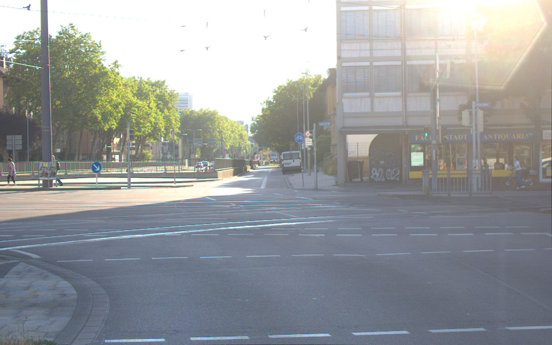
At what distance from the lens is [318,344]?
26.2ft

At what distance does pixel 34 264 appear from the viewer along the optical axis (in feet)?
46.4

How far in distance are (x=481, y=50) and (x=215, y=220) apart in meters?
34.4

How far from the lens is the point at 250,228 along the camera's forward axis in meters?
20.6

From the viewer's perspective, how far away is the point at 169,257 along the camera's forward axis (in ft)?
49.2

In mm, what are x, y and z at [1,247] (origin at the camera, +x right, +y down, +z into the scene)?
(-4619, 1323, 16716)

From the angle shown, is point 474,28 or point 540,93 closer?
point 540,93

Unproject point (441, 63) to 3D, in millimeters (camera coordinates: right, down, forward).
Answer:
(9301, -5821, 54691)

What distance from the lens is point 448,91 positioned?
54653 mm

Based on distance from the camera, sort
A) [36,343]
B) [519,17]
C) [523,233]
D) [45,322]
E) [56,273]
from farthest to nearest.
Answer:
[519,17] > [523,233] > [56,273] > [45,322] > [36,343]

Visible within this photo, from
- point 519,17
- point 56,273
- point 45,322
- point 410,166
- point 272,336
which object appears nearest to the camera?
point 272,336

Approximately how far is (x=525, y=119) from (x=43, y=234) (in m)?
39.5

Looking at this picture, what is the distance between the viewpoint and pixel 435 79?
54.9 meters

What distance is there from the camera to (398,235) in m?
18.8

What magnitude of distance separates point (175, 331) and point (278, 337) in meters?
0.93

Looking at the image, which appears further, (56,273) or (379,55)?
(379,55)

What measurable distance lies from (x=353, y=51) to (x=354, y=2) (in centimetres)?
274

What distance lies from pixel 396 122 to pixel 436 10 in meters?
6.54

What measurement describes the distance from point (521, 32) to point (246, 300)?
133ft

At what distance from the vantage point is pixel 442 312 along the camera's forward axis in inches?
383

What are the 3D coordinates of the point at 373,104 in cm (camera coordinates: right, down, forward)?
(554, -358, 5517)

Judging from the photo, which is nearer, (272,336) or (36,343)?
(36,343)

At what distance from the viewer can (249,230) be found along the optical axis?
66.8 feet
